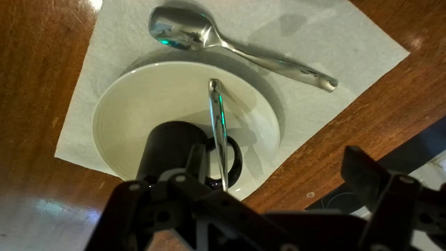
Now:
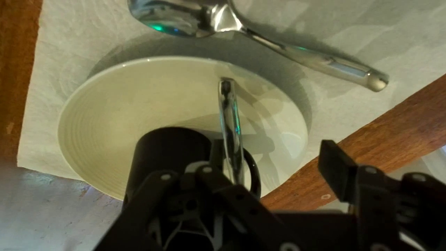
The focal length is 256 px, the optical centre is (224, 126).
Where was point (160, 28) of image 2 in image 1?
[166, 42]
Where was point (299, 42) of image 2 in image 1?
[265, 54]
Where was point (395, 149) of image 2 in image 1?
[360, 145]
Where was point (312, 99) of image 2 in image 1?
[282, 99]
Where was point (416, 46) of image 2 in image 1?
[352, 57]
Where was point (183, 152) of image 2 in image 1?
[184, 138]
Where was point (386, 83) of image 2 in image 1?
[335, 85]
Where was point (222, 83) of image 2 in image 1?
[211, 83]
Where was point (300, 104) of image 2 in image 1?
[273, 102]
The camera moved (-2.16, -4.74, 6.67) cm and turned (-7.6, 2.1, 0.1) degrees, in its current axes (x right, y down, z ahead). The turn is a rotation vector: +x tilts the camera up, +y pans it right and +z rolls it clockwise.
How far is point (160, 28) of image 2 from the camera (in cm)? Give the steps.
Same point in image 1: (166, 42)
Lens distortion: small
Corrected for the turn = (166, 42) rotated by (7.6, -2.1, -0.1) degrees = (152, 2)
Parallax in y = 2 − 28 = -26 px
Pixels from centre = 2 − 126 = -124 px
Depth = (focal length × move down − pixels from centre × move ahead) ÷ parallax = (256 × (-4.74) − (-124) × 6.67) ÷ (-26) = (-1213.44 − (-827.08)) ÷ (-26) = -386.36 ÷ (-26) = 14.9 cm
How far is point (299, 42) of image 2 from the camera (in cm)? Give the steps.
Same point in image 1: (265, 54)
Lens distortion: small
Corrected for the turn = (265, 54) rotated by (7.6, -2.1, -0.1) degrees = (257, 16)
Parallax in x = 257 − 299 = -42 px
Pixels from centre = 257 − 224 = 33 px
Depth = (focal length × move right − pixels from centre × move ahead) ÷ parallax = (256 × (-2.16) − 33 × 6.67) ÷ (-42) = (-552.96 − 220.11) ÷ (-42) = -773.07 ÷ (-42) = 18.4 cm
